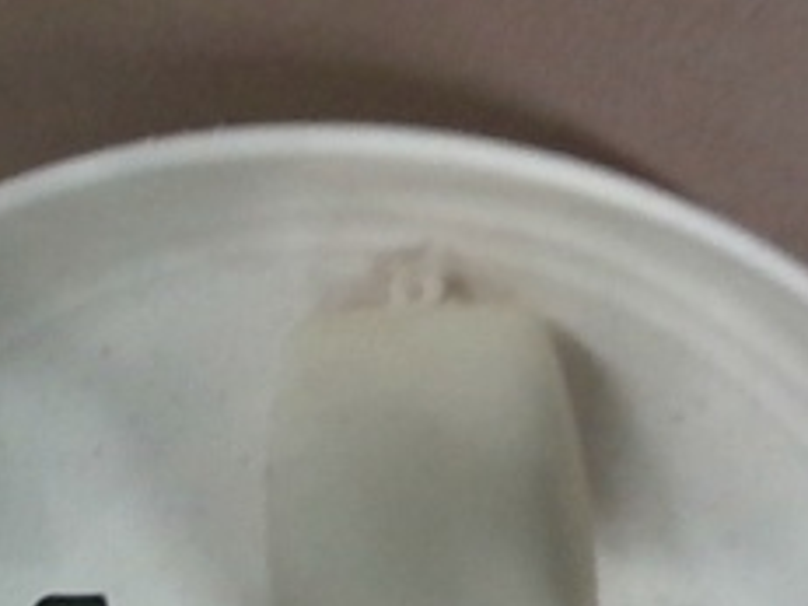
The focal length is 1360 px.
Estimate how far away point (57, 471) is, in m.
0.17
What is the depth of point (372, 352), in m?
0.17
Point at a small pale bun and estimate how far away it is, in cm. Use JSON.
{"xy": [428, 555], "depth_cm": 16.4}
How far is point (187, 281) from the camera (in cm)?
17.0
